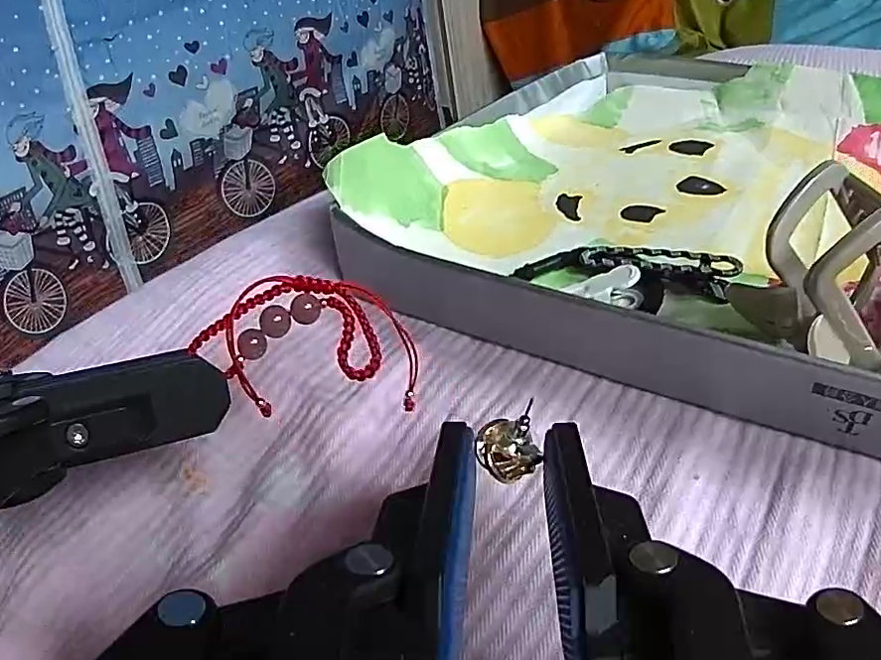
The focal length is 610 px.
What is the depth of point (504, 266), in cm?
23.1
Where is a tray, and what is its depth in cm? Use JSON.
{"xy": [815, 421], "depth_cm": 13.9}
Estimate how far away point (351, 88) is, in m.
0.987
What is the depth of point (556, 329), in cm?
17.1
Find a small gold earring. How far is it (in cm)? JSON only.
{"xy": [505, 448], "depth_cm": 13.3}
